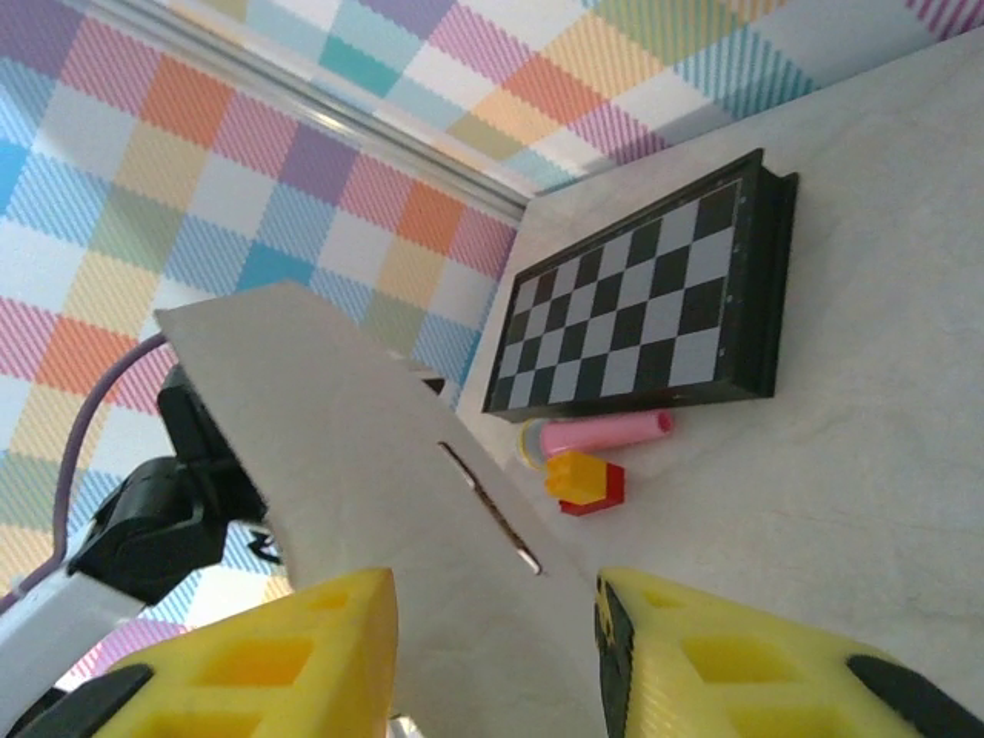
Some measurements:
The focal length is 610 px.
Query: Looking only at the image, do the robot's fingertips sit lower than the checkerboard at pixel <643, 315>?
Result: Yes.
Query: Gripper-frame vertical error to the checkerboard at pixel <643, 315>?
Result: Down 10.6 cm.
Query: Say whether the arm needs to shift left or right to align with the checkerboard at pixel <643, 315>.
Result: Right.
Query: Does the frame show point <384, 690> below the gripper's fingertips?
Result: Yes.
